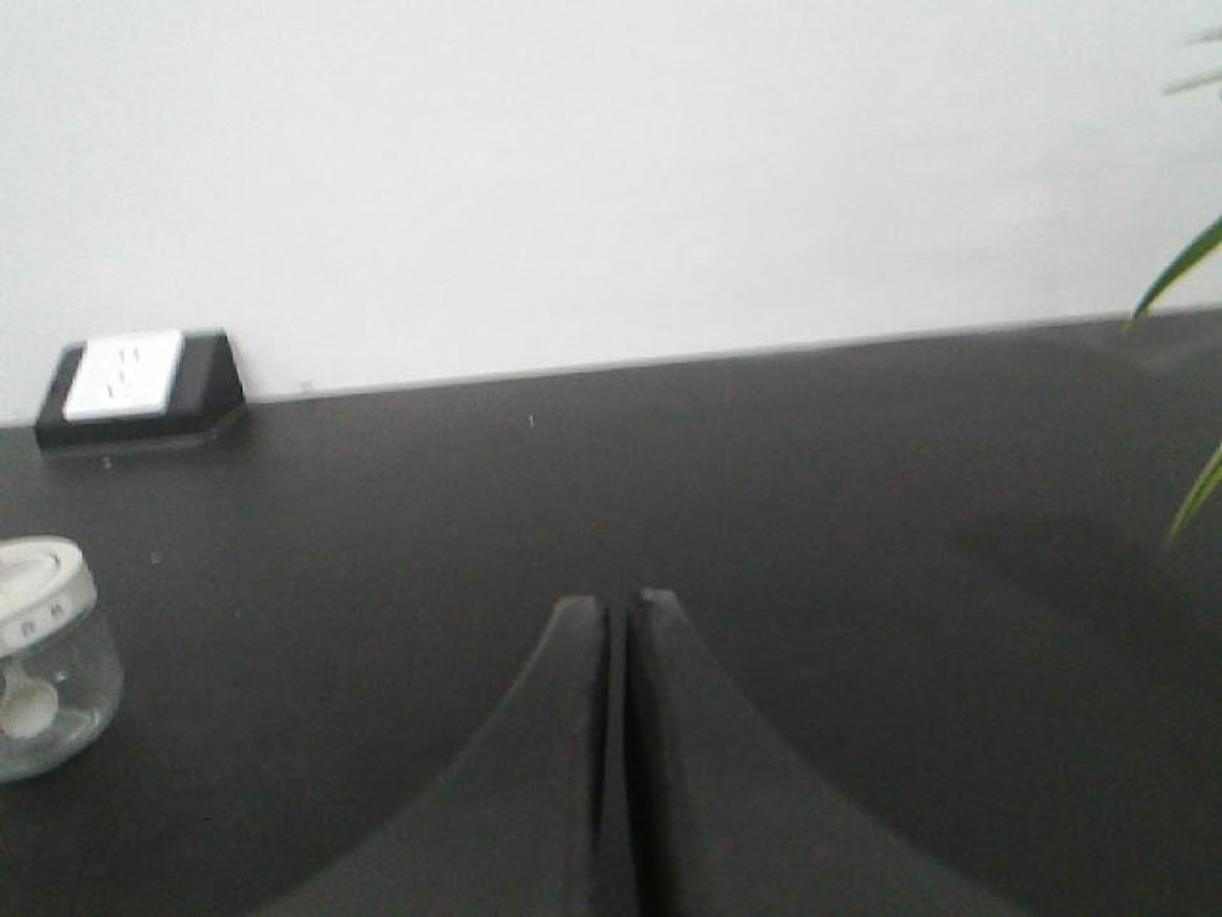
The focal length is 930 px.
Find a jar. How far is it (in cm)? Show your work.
Pixel: (62, 669)
Edge pixels: (62, 539), (62, 761)
Size in the image = 761 - 539 = 222 px
Real size ≈ 9.7 cm
Depth = focal length × real size / size in the image = 930 × 9.7 / 222 = 40.6 cm
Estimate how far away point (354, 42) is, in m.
0.76
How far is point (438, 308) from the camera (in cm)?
85.5
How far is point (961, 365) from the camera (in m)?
0.77
